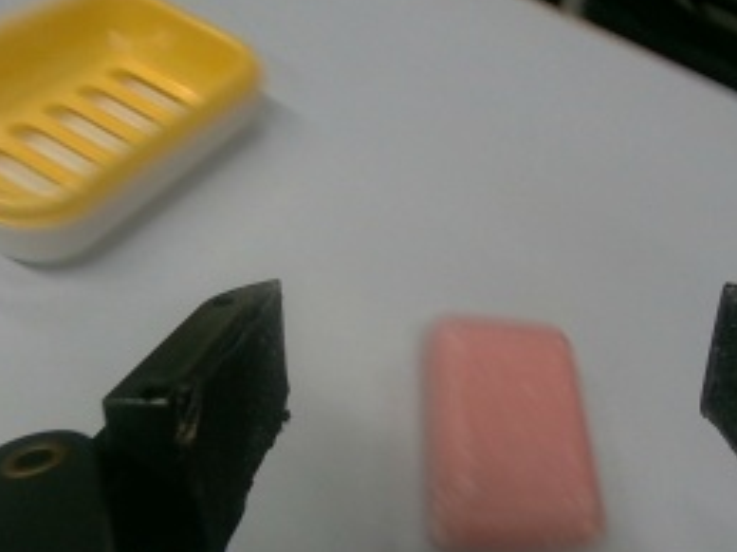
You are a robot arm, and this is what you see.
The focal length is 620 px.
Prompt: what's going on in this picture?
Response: a gripper's dark jaws are open on either side of a pink bar on a pale surface, with a slotted yellow and white soap dish at the upper left.

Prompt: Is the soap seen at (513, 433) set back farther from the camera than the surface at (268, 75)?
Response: Nope

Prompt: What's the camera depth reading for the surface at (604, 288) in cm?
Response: About 27.6 centimeters.

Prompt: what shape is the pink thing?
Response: it's a rectangle with rounded corners.

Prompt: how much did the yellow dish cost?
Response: i can't tell its price from the photo.

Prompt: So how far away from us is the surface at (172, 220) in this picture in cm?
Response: 26.4 centimeters or so.

